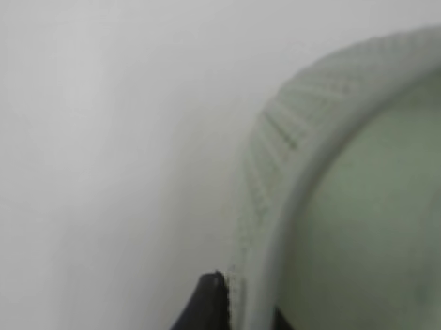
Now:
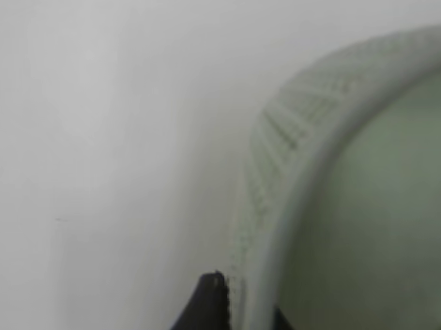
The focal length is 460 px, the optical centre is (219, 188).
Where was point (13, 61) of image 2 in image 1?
[6, 75]
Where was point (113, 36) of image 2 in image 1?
[94, 54]
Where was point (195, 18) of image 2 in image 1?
[166, 40]
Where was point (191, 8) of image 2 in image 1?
[163, 32]
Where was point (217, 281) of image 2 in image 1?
on the gripper
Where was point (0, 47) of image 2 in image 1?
out of view
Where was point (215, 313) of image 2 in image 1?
on the gripper
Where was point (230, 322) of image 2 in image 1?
on the gripper
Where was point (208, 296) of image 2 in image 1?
on the gripper
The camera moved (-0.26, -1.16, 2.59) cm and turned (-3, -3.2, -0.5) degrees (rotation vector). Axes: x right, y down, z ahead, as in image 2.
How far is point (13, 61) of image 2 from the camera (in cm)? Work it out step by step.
In image 1: (6, 75)
Lens distortion: small
Without the rotation = (6, 75) rotated by (3, 3.2, 0.5) degrees = (35, 50)
Disparity in x = 35 - 13 = 22 px
Pixels from centre = 35 - 219 = -184 px
Depth = (focal length * move right - pixels from centre * move ahead) / disparity = (460 * (-0.26) - (-184) * 2.59) / 22 = (-119.6 - (-476.56)) / 22 = 356.96 / 22 = 16.2 cm
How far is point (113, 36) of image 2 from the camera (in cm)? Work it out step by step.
In image 1: (94, 54)
Lens distortion: small
Without the rotation = (94, 54) rotated by (3, 3.2, 0.5) degrees = (121, 28)
Disparity in x = 121 - 113 = 8 px, too small to triangulate
Estimated depth: about 16.9 cm
